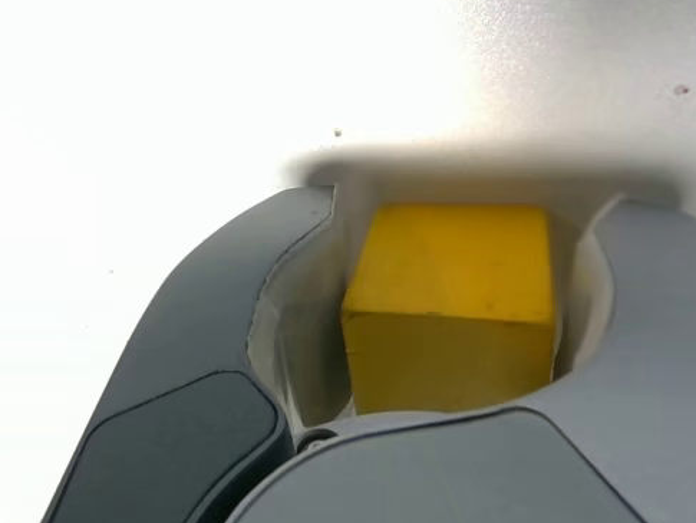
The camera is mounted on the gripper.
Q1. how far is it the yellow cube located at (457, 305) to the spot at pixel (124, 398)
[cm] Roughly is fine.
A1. 6 cm

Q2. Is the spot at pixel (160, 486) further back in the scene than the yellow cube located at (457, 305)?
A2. nope

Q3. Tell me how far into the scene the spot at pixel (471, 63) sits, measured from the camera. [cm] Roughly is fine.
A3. 11 cm

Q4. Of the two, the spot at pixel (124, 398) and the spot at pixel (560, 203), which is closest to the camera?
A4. the spot at pixel (124, 398)

